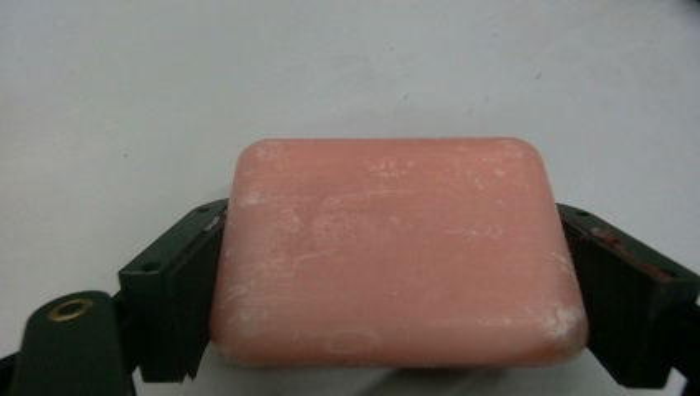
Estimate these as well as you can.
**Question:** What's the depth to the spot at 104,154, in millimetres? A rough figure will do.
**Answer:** 119 millimetres

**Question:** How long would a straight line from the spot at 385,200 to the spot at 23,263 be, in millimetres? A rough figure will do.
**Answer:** 106 millimetres

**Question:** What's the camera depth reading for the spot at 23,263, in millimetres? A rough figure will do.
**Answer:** 102 millimetres

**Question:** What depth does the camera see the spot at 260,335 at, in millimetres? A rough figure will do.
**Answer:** 64 millimetres

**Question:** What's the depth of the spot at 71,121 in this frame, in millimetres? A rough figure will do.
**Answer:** 125 millimetres

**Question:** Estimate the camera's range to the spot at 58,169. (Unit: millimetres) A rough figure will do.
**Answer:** 116 millimetres

